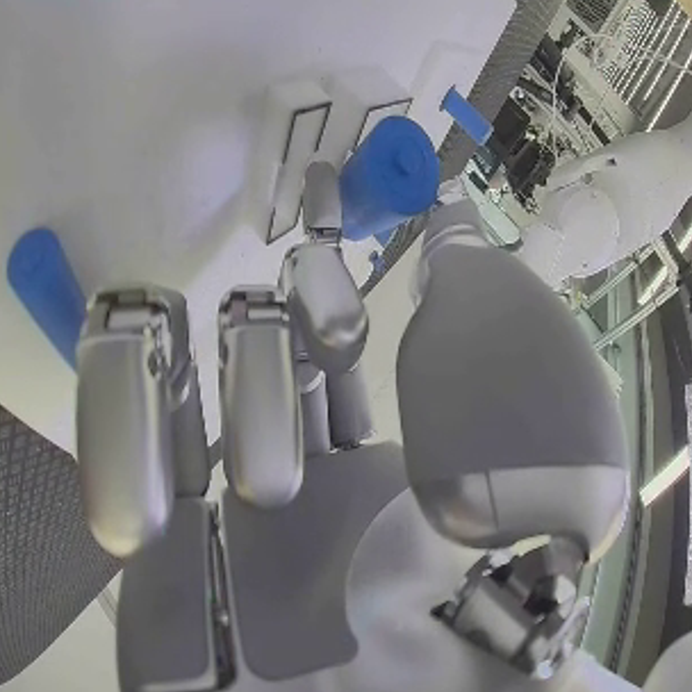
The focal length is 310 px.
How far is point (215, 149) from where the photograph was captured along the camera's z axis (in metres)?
0.085

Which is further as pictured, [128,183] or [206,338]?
[206,338]

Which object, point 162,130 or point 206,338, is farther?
point 206,338

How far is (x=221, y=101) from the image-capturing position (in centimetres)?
7.4

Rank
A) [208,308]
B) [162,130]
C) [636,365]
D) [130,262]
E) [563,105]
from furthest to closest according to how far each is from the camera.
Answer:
1. [636,365]
2. [563,105]
3. [208,308]
4. [130,262]
5. [162,130]

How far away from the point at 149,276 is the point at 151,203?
27 mm

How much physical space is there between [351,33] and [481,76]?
25.9cm

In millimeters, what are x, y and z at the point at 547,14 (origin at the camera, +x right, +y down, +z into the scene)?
(317, -407, 291)

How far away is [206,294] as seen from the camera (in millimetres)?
137

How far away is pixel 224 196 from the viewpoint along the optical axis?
104mm

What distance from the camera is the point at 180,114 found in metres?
0.067

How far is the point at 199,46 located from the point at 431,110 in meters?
0.190

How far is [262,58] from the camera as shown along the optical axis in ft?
0.239

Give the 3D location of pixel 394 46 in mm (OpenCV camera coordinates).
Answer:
(21, -112, 114)

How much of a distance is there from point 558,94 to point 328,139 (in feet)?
2.433

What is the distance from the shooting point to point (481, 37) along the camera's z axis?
0.176m

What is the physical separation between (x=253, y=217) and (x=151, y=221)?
50mm

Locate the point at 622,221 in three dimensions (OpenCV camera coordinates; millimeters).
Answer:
(318, -99, 248)

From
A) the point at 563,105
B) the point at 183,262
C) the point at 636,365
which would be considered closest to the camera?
the point at 183,262

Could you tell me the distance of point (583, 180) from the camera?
0.255 m

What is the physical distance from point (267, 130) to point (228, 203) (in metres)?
0.029

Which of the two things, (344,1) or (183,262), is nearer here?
(344,1)

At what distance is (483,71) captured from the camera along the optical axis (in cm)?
25.1
